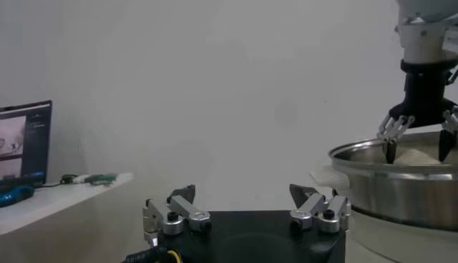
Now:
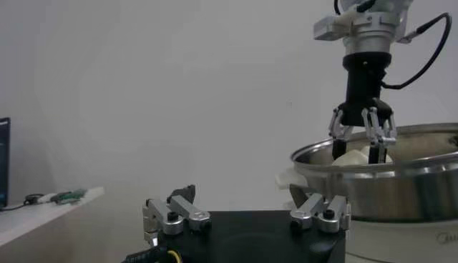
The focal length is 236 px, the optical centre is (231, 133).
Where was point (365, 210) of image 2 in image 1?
[413, 213]
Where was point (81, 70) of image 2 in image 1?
[118, 59]
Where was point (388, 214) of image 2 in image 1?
[440, 219]
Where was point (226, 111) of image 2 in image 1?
[256, 105]
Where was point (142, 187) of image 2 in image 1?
[169, 176]
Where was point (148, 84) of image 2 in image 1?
[180, 75]
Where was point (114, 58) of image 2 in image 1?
[149, 48]
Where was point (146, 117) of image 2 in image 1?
[176, 107]
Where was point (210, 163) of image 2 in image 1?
[237, 156]
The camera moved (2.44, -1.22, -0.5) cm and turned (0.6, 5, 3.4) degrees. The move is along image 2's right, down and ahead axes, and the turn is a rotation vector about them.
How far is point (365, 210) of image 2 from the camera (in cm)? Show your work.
In image 1: (413, 213)
Lens distortion: small
With the camera's turn undone = (413, 213) rotated by (-0.6, -5, -3.4) degrees = (387, 201)
Shift in x = 387 - 365 = 22 px
Pixels from centre = 387 - 231 = 156 px
Depth = (focal length * move right - pixels from centre * move ahead) / shift = (236 * 2.44 - 156 * (-0.5)) / 22 = (575.84 - (-78)) / 22 = 653.84 / 22 = 29.7 cm
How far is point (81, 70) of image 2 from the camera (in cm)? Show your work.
In image 1: (118, 59)
Lens distortion: small
With the camera's turn undone = (118, 59) rotated by (-0.6, -5, -3.4) degrees = (88, 66)
Shift in x = 88 - 81 = 7 px, too small to triangulate
Estimated depth ~ 72.8 cm
